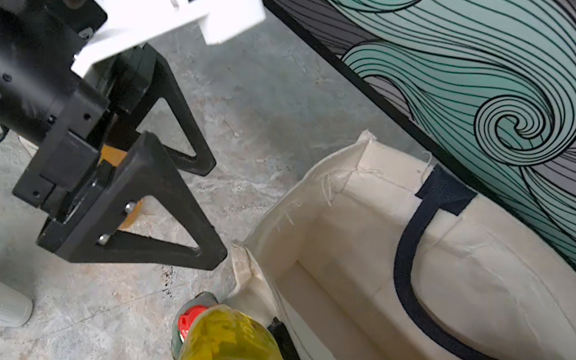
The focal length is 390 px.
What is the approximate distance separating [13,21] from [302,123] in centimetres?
49.1

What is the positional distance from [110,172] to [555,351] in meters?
0.356

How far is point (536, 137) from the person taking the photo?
590 mm

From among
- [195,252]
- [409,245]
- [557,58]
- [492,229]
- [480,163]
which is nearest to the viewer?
[195,252]

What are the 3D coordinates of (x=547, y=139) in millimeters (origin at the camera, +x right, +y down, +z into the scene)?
(341, -44, 582)

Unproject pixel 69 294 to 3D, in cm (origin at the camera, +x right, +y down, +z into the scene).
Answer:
(-27.5, 13.4, 44.1)

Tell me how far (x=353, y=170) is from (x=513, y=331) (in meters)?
0.190

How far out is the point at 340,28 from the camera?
0.702m

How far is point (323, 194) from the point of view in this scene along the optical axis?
35.9 centimetres

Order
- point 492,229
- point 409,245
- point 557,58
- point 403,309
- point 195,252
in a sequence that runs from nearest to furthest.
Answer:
point 195,252 → point 492,229 → point 409,245 → point 403,309 → point 557,58

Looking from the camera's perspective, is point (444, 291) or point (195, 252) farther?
point (444, 291)

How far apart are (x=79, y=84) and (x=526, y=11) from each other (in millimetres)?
531

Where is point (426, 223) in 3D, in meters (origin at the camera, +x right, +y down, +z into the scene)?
(0.114, 0.037, 0.345)

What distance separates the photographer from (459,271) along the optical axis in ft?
1.192

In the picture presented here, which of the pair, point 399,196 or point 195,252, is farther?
point 399,196

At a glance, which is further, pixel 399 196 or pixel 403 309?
pixel 403 309

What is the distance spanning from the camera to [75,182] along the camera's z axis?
16.4 cm

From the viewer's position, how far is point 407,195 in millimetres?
343

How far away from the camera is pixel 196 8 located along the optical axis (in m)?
0.179

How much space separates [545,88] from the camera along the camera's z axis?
55.4 centimetres

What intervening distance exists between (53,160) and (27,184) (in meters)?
0.017

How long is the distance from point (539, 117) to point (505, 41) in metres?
0.104

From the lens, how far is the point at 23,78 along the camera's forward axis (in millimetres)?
164
